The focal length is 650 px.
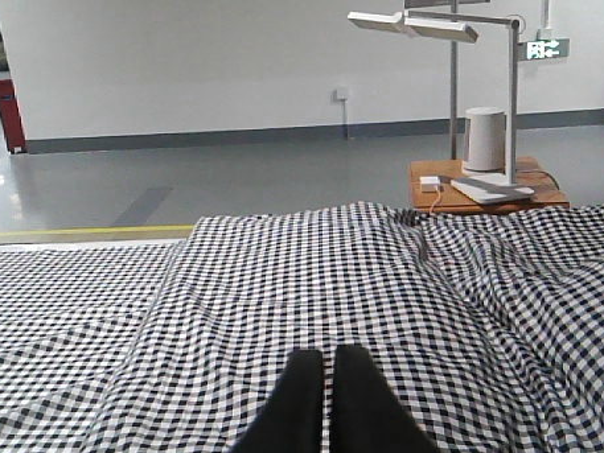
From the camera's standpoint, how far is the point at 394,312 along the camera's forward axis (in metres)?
0.964

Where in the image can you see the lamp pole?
(513, 91)

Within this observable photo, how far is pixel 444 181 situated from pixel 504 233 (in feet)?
1.685

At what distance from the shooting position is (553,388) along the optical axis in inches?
32.22

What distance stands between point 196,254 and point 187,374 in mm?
470

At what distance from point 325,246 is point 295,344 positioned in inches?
13.80

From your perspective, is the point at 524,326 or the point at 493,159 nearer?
the point at 524,326

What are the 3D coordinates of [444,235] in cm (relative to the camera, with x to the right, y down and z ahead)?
(30.0, 2.0, 135.5)

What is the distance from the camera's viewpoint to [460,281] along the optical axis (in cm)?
114.4

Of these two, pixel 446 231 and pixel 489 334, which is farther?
pixel 446 231

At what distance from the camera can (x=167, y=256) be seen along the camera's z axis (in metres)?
1.495

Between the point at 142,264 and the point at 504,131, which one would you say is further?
the point at 504,131

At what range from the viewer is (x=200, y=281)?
3.819ft

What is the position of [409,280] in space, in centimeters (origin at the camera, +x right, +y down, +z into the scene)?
(17.6, 8.9, 105.7)

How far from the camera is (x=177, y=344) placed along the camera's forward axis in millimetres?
949

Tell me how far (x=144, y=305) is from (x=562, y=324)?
759mm

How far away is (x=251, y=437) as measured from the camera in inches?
3.38

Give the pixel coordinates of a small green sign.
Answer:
(547, 48)

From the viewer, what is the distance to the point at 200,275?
120.0 cm
